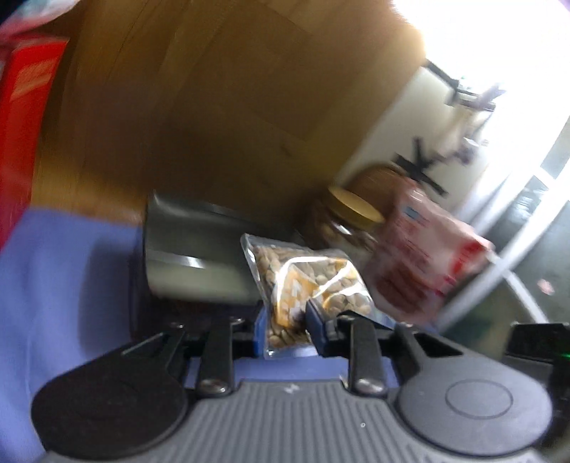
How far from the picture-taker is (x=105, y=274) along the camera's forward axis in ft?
0.734

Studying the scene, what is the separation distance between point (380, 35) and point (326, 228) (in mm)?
272

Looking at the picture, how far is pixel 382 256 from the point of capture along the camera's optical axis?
1.514ft

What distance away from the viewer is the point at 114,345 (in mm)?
181

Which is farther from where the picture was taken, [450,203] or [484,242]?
[450,203]

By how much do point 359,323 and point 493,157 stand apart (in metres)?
0.686

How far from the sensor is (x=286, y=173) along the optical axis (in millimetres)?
363

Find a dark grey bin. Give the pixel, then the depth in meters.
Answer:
[192,249], 0.221 meters

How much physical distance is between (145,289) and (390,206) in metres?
0.415

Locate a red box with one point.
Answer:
[21,117]

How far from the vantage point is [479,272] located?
55.7 cm

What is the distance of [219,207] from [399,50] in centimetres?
31.6

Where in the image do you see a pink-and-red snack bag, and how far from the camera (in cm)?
(424, 257), 42.5 cm

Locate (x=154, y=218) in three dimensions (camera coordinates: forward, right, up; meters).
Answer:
(0.223, -0.127, 0.024)

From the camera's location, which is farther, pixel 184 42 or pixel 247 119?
pixel 247 119

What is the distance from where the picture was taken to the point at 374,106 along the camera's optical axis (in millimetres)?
323

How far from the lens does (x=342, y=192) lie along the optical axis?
1.300 ft

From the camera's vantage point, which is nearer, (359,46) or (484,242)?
(359,46)

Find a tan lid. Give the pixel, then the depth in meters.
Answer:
[351, 220], 0.348 meters

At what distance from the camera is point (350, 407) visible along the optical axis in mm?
52

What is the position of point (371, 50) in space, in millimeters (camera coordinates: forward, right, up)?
(252, 99, 241)

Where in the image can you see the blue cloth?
(64,285)
